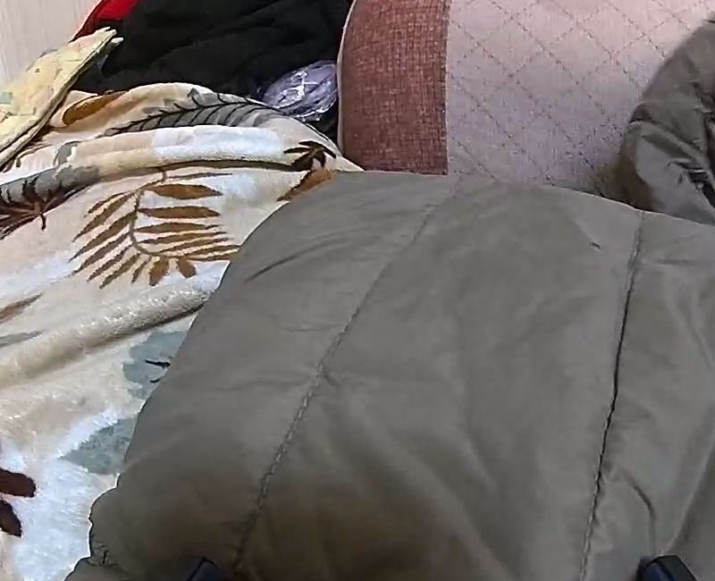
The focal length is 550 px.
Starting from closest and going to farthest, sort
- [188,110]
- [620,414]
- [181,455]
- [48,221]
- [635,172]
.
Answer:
[620,414]
[181,455]
[635,172]
[48,221]
[188,110]

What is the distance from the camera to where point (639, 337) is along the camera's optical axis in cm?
12.7

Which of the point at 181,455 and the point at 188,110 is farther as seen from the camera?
the point at 188,110

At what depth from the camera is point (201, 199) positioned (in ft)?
1.225

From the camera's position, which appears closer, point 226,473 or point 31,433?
point 226,473

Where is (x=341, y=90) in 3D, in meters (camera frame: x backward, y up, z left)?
(-0.467, 0.178, 0.018)

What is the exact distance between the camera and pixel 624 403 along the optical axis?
0.112m

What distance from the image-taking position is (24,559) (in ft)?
0.524

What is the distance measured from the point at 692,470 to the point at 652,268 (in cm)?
7.1

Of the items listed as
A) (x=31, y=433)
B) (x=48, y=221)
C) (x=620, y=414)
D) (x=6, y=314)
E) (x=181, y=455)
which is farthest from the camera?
(x=48, y=221)

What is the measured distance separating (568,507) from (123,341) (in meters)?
0.225

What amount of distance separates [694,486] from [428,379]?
0.216ft

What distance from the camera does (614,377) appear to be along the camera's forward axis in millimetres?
118

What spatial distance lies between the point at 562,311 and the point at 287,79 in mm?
434

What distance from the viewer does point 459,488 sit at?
10.4cm

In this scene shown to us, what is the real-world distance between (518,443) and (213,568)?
7.1 centimetres

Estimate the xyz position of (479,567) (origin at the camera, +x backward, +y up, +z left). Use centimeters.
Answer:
(-9.3, -5.2, -2.2)

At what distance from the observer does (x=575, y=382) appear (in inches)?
4.67

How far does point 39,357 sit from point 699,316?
27.7 centimetres

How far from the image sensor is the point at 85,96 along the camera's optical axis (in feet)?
1.783

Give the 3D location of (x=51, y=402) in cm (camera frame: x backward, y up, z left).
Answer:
(-22.0, -4.3, 14.1)

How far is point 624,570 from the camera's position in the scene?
87 millimetres
